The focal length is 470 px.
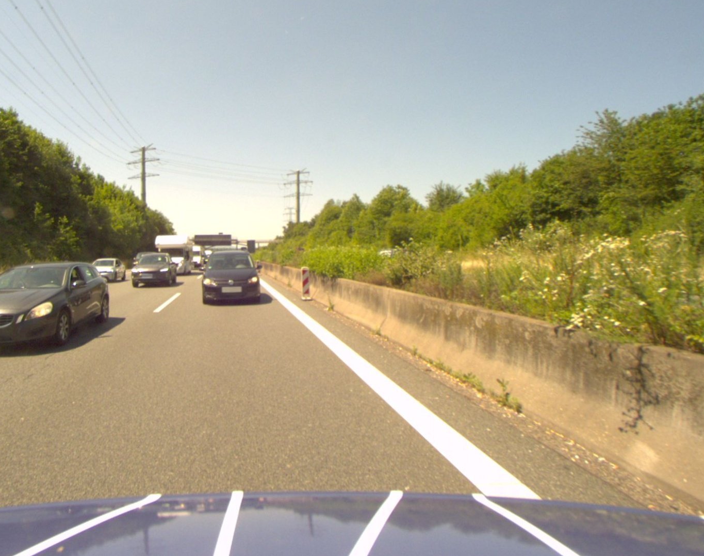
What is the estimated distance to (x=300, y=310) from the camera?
13.3m

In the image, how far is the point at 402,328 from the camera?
7.86m

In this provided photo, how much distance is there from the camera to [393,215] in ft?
236

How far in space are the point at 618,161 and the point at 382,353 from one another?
3769 centimetres

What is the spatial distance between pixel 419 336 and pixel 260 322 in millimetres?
4982

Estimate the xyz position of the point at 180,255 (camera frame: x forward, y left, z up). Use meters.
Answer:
(33.09, 12.93, 1.66)

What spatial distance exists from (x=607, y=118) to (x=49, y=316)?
42.8 metres

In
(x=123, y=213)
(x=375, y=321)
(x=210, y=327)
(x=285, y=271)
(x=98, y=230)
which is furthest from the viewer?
(x=123, y=213)

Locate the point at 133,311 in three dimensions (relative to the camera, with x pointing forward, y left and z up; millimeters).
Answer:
(12840, 6493, -1019)

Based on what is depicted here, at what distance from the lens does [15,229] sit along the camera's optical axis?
33.9 m

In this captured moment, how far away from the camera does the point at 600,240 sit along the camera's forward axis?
38.0m

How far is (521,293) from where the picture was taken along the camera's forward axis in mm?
6522

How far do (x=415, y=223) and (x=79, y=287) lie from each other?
6202cm

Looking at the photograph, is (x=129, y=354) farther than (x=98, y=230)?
No

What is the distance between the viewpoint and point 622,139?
39.7m

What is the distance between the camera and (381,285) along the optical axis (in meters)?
9.81

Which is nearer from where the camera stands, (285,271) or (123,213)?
(285,271)

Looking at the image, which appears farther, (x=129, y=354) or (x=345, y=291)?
(x=345, y=291)

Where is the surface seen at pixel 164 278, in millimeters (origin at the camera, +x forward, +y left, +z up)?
(20919, 8972, -53)

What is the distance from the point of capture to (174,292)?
19089 mm

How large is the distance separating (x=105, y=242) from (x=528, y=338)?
62616 millimetres

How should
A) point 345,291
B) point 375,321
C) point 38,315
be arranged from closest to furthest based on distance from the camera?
1. point 38,315
2. point 375,321
3. point 345,291

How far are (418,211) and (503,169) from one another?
1637 centimetres
